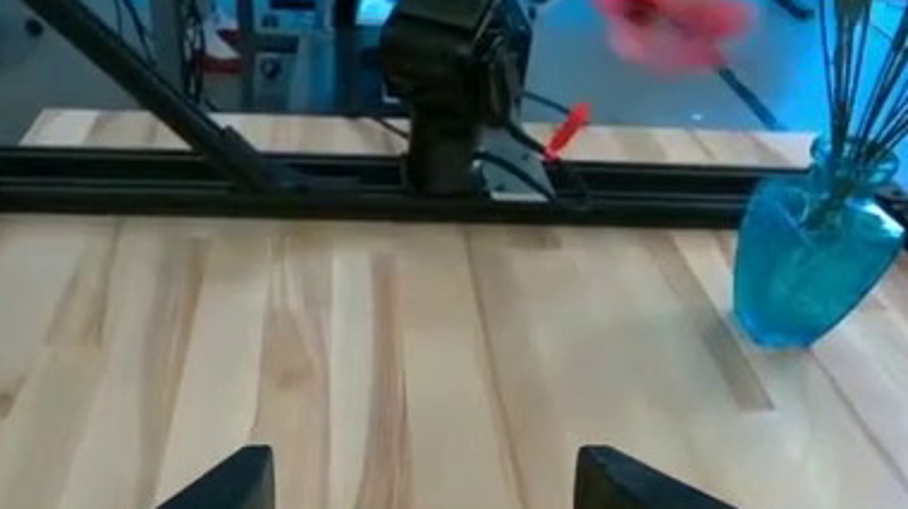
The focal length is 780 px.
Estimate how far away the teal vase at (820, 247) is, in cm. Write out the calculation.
Real size ≈ 8.8 cm
Edge pixels: (759, 186), (866, 292)
Size in pixels = √((866 - 759)² + (292 - 186)²) = 151 px
Depth = focal length × real size / size in pixels = 780 × 8.8 / 151 = 45.5 cm
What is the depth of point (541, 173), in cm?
60.7
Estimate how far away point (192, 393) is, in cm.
44.5
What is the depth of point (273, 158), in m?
0.593
